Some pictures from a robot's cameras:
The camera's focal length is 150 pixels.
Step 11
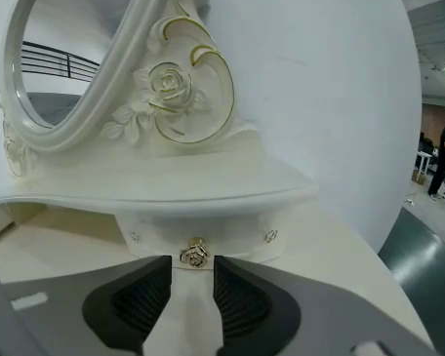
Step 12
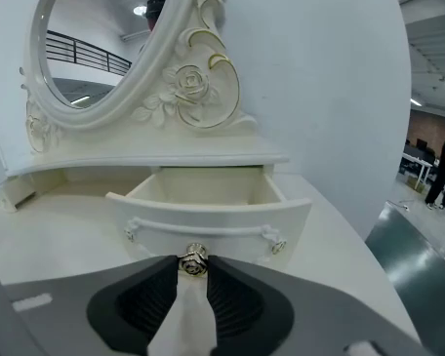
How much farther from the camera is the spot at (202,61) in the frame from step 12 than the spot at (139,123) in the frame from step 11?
3.5cm
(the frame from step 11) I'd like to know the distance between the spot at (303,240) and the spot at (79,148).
39.2cm
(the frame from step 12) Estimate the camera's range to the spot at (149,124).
27.4cm
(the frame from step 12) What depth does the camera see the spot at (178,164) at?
16.8cm
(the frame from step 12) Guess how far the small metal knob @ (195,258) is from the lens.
9.7cm
